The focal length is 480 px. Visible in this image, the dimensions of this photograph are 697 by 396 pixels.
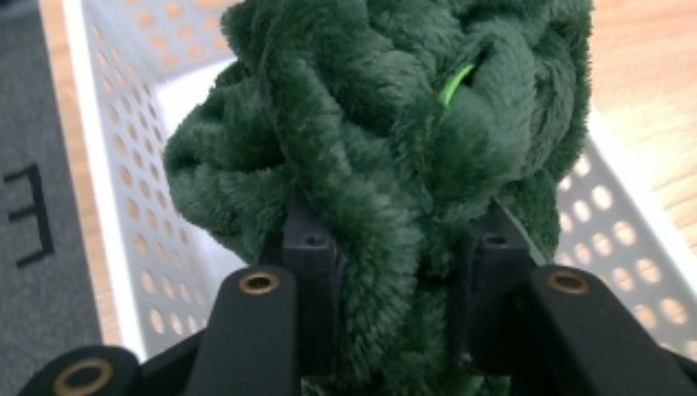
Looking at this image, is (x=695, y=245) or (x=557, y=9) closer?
(x=557, y=9)

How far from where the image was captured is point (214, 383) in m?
0.053

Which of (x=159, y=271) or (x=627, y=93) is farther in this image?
(x=627, y=93)

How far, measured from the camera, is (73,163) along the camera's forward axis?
0.247 meters

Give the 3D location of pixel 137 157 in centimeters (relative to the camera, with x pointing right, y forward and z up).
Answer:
(-8.8, 19.5, 1.7)

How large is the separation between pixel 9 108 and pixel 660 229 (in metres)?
1.121

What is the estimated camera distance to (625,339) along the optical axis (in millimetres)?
60

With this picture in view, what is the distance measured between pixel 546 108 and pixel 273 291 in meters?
0.068

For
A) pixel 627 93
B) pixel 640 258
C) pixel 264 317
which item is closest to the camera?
pixel 264 317

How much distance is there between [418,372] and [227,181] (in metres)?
0.054

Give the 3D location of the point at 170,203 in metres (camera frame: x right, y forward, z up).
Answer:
(-0.081, 0.215, -0.002)

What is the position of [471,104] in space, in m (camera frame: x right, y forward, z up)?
(0.018, 0.072, 0.014)

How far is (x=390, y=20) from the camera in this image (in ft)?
0.239

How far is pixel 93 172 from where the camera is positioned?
16.2 centimetres

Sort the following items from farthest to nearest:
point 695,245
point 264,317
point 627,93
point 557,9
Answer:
point 627,93, point 695,245, point 557,9, point 264,317

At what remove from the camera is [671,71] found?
0.258 m

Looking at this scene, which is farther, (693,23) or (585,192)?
(693,23)

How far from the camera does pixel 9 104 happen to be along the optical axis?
93.5 centimetres

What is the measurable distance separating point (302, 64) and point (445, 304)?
0.046 meters

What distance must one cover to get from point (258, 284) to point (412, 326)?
0.026 meters

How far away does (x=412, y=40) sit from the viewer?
72 mm

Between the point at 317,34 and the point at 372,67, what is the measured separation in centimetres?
1.1

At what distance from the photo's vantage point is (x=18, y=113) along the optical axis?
0.929 metres
